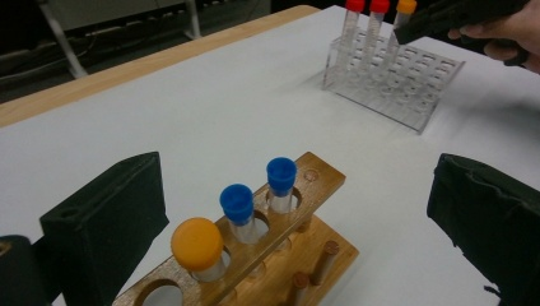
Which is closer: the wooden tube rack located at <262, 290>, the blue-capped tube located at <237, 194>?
Going with the blue-capped tube.
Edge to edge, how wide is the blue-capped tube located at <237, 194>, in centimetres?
I'd estimate 1.3 cm.
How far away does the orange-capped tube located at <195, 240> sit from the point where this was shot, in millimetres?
About 115 mm from the camera.
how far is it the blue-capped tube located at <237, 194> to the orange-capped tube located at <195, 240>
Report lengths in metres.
roughly 0.031 m
